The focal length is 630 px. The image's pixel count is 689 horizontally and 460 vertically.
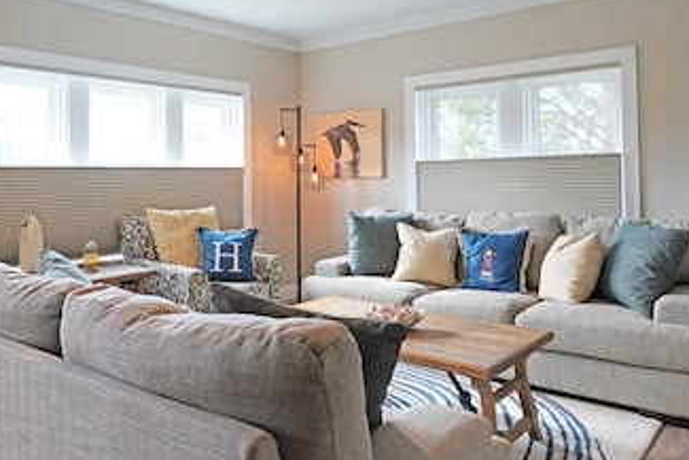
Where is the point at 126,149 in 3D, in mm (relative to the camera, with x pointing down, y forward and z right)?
(-624, 4659, -1683)

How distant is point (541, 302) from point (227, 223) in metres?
2.71

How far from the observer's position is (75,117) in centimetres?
428

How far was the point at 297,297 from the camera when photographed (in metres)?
5.85

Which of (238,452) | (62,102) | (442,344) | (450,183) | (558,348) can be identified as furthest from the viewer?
(450,183)

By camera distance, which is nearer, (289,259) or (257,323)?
(257,323)

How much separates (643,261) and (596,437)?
97cm

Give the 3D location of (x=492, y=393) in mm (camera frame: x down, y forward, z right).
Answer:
(657, 2725, 596)

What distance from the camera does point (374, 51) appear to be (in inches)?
211

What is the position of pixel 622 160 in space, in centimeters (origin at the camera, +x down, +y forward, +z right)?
(-48, 431, 182)

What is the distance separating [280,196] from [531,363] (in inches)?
114

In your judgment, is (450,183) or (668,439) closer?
(668,439)

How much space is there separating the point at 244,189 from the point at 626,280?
123 inches

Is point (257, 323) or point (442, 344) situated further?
point (442, 344)

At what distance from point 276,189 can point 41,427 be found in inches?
168

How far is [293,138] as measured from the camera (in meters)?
5.83

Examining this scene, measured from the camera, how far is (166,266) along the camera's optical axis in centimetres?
408

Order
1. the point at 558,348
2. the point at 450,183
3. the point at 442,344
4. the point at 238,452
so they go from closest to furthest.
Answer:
the point at 238,452, the point at 442,344, the point at 558,348, the point at 450,183

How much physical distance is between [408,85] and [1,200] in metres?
3.17

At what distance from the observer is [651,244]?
3509mm

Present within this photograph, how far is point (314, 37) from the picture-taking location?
5.68m

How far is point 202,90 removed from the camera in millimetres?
5016

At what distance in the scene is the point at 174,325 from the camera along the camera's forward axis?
56.6 inches
